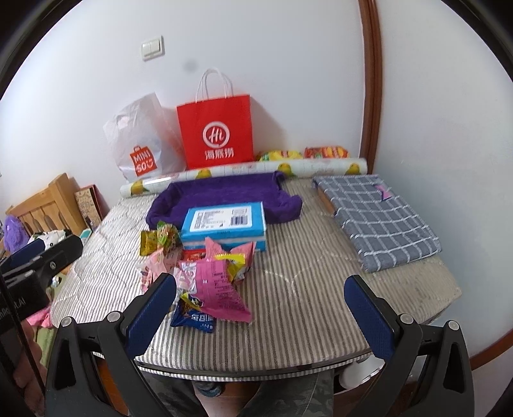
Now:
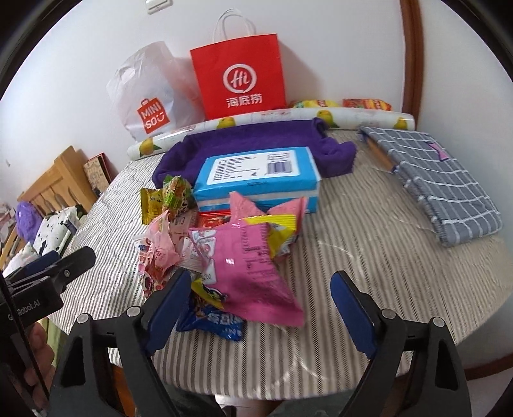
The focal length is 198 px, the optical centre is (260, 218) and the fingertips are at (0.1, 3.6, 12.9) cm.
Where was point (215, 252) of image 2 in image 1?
[196, 275]
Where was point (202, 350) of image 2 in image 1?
[187, 339]
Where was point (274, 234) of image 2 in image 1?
[231, 266]
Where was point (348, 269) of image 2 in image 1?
[284, 290]
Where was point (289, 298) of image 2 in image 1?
[240, 304]
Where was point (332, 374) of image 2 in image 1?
[271, 354]
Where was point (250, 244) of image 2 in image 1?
[216, 271]
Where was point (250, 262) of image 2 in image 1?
[216, 281]
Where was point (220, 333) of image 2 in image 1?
[199, 327]
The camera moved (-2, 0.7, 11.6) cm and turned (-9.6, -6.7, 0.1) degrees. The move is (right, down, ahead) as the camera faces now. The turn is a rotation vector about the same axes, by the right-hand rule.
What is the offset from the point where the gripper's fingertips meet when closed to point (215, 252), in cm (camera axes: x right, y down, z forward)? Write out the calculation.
In image 1: (196, 275)
Lens distortion: too large to triangulate
Depth ≈ 15.2 cm
Right of the camera ≈ -3.6 cm
Down from the camera ≈ 2.7 cm
From the fingertips = (right, down, depth) - fingertips = (-3.6, 2.7, 15.2) - (0.1, 3.6, 12.9) = (-3.7, -0.9, 2.3) cm
Between the fingers? no
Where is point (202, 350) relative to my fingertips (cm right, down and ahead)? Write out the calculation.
In image 1: (187, 339)
Lens distortion: too large to triangulate
Depth ≈ 15.0 cm
Right of the camera ≈ -5.5 cm
Down from the camera ≈ 12.4 cm
From the fingertips = (right, down, depth) - fingertips = (-5.5, 12.4, 15.0) - (0.1, 3.6, 12.9) = (-5.6, 8.8, 2.1) cm
Between the fingers? no
